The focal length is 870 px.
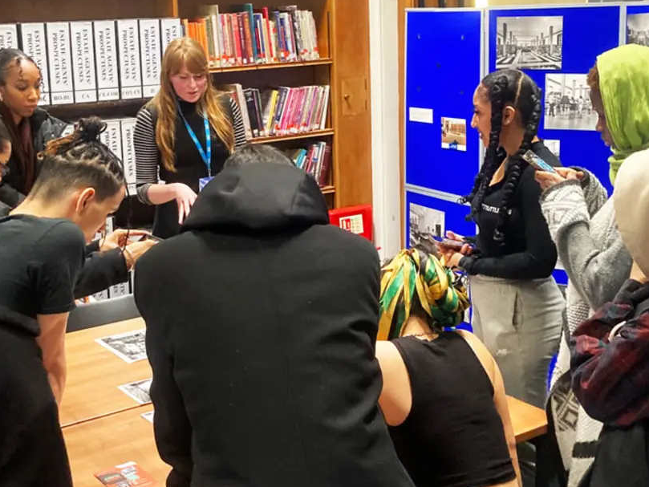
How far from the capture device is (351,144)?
5.23 meters

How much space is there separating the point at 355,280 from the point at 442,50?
10.9ft

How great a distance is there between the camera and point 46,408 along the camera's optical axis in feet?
4.12

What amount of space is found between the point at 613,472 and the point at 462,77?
3.05 metres

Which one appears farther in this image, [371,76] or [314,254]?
[371,76]

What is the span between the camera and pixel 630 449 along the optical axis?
1670 millimetres

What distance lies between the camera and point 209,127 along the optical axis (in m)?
3.56

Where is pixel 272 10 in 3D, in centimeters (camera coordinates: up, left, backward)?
(132, 30, -492)

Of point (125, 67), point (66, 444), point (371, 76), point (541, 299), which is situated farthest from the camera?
point (371, 76)

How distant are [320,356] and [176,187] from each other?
2.04 metres

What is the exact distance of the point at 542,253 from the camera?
2.76 metres

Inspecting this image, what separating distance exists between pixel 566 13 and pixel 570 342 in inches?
92.8

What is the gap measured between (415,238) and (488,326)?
6.51ft

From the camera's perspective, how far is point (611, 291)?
2244 millimetres

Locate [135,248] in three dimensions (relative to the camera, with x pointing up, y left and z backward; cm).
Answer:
(-1, 57, -259)

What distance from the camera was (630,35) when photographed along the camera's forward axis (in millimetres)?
3795

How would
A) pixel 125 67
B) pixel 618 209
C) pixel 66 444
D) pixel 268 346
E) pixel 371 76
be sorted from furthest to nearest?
pixel 371 76, pixel 125 67, pixel 66 444, pixel 618 209, pixel 268 346

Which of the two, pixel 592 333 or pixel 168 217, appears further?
pixel 168 217

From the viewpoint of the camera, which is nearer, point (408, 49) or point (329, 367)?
point (329, 367)

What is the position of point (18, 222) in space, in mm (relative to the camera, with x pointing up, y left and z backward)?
(46, 674, -1884)

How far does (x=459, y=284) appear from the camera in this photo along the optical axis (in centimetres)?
193

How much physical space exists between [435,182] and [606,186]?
111 centimetres

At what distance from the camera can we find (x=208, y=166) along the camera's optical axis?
360 cm
